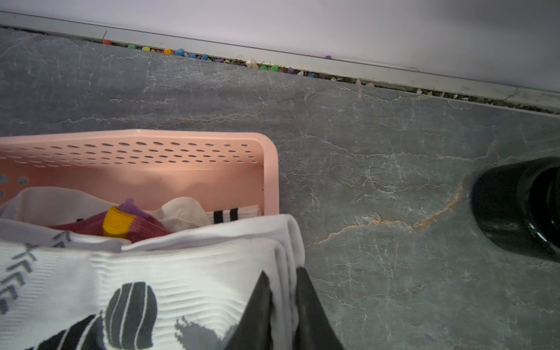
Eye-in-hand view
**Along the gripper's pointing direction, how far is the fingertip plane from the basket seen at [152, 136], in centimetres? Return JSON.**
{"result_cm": 9.1}

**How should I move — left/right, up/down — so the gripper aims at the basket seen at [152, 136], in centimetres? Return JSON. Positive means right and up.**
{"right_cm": -10.7, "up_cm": 3.9}

